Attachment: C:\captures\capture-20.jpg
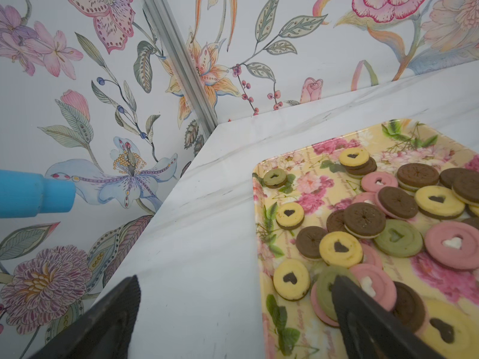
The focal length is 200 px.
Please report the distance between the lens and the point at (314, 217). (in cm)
20.5 cm
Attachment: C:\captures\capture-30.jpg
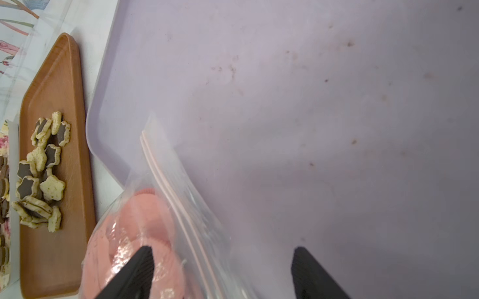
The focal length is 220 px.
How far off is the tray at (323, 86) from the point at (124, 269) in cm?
11.4 cm
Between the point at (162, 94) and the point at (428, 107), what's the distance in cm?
16.2 cm
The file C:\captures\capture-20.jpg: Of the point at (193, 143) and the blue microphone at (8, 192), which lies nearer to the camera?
the blue microphone at (8, 192)
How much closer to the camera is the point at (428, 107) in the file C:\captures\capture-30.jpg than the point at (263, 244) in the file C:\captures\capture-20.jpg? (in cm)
10.0 cm
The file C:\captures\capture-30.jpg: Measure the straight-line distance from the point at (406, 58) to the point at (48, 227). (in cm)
38.7 cm
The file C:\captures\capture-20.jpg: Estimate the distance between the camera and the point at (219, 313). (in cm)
17.6 cm
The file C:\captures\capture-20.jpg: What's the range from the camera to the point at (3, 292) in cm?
22.3 cm
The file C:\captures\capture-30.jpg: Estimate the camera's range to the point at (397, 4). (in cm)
9.7 cm
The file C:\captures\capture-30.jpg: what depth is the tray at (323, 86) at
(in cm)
11.1 cm
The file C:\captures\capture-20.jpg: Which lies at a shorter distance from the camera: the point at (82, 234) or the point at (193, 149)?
the point at (82, 234)
